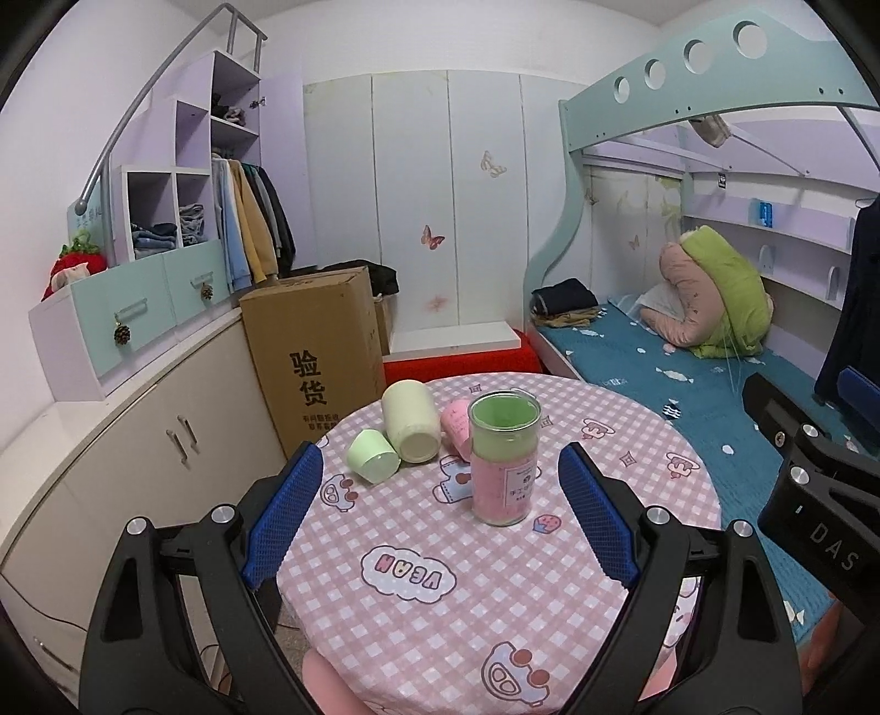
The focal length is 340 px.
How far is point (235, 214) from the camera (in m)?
1.06
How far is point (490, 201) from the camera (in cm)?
163.9
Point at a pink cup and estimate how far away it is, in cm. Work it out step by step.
Pixel: (457, 428)
Endpoints: (454, 400), (456, 453)
Size in the image = √((456 − 454)² + (453 − 400)²) = 53 px
Real size ≈ 7.1 cm
Distance from the camera = focal length × real size / size in the image = 340 × 7.1 / 53 = 45.5 cm
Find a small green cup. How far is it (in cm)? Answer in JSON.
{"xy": [373, 463], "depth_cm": 38.9}
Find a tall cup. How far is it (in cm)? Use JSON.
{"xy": [504, 460], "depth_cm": 28.9}
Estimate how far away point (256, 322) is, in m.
1.07
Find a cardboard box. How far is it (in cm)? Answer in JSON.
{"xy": [314, 352], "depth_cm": 113.3}
